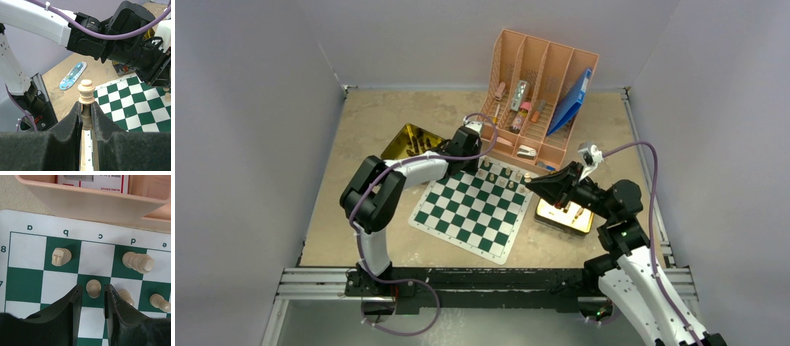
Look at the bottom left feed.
[request] Compute the distance along the gripper's forward axis from the finger tips to the tan pawn at pixel x=94, y=288.
[reply] 6 mm
